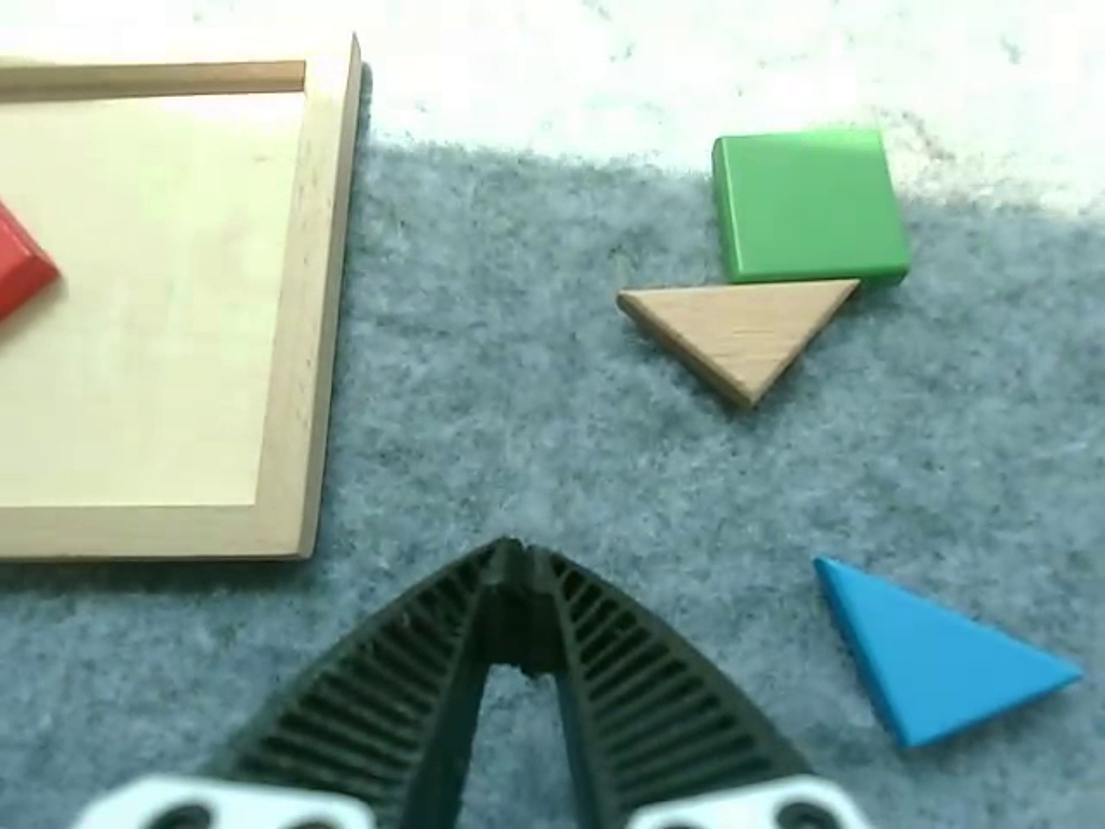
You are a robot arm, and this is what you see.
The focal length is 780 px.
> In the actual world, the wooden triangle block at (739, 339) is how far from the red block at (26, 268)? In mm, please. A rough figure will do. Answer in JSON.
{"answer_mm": 149}
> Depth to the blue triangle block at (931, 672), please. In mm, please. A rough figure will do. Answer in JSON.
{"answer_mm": 136}
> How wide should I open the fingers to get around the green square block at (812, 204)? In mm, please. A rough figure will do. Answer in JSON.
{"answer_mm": 36}
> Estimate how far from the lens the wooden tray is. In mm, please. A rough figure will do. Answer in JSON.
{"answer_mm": 161}
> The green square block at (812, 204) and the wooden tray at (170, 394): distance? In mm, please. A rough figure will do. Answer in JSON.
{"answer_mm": 138}
